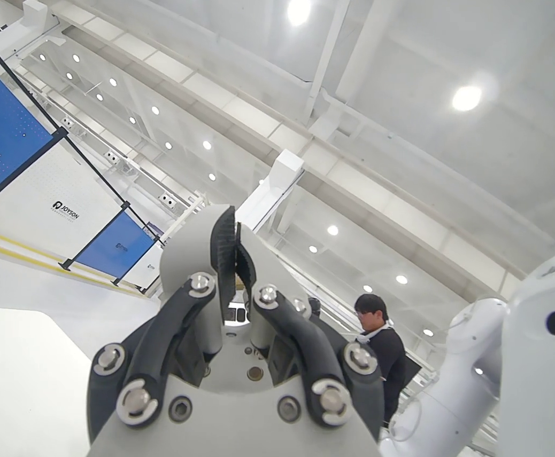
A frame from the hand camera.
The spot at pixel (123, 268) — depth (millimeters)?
The depth is 3709 mm.
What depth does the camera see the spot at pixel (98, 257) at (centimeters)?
Its depth is about 303.3 cm.
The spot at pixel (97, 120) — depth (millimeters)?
The camera is 6599 mm from the spot at pixel (97, 120).
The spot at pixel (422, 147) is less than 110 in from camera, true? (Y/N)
N
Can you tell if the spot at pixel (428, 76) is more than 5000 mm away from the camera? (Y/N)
N
